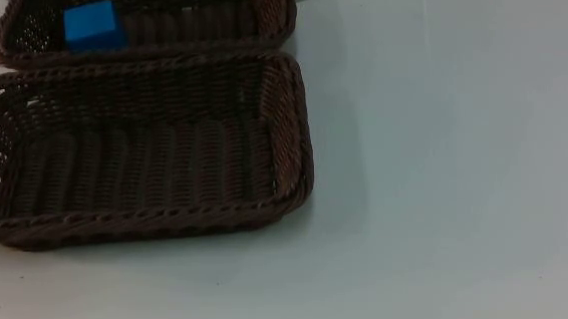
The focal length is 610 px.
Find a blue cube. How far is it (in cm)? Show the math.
Location: (93, 27)
Endpoints: (65, 33), (119, 22)
Size in pixels = √((119 - 65)² + (33 - 22)²) = 55 px
Physical size ≈ 5.3 cm
Distance = focal length · physical size / size in pixels = 610 · 5.3 / 55 = 58.8 cm
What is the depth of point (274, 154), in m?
0.539
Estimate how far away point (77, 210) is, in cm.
51.8
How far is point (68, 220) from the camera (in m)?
0.446
